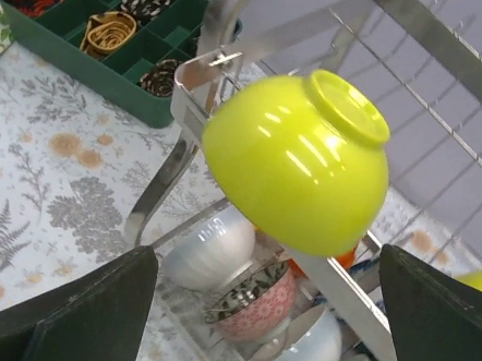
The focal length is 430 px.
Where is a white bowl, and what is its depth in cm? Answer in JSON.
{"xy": [216, 254], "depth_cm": 45.5}
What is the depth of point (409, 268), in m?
0.12
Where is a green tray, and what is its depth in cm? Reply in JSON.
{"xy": [155, 36], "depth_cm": 66.7}
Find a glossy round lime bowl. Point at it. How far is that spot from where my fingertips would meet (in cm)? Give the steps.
Where the fingertips would meet: pixel (266, 255), depth: about 14.9 cm
Glossy round lime bowl: pixel (293, 146), depth: about 19.6 cm
Forward = object depth - fingertip depth = 19.6 - 14.9 = 4.7 cm
Right of the fingertips: about 1.2 cm
Down from the fingertips: about -4.4 cm
Straight-line distance = sqrt(forward^2 + right^2 + down^2) = sqrt(4.7^2 + 1.2^2 + (-4.4)^2) = 6.5 cm
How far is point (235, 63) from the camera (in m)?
0.29
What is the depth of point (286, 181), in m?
0.20
